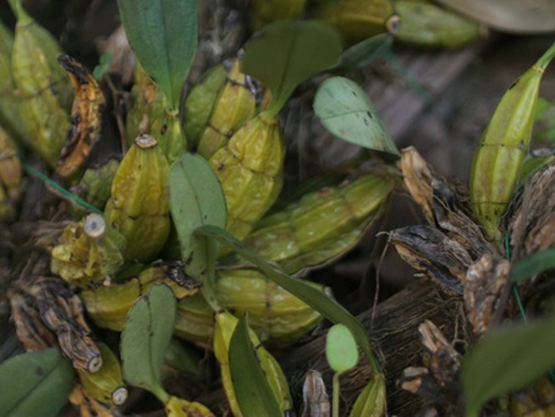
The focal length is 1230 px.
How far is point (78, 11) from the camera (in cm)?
50.5
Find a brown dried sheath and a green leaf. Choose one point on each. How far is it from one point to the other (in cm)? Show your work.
Brown dried sheath: at (81, 117), depth ≈ 41.0 cm
Green leaf: at (299, 291), depth ≈ 35.9 cm
Offset across the image ≈ 8.8 cm
Depth offset = 41.0 − 35.9 = 5.1 cm
Straight-line distance = √(offset across the image² + depth offset²) = √(8.8² + 5.1²) = 10.2 cm
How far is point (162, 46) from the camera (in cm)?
38.9
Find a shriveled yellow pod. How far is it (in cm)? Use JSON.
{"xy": [141, 200], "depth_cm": 38.7}
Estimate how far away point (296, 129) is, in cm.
44.9
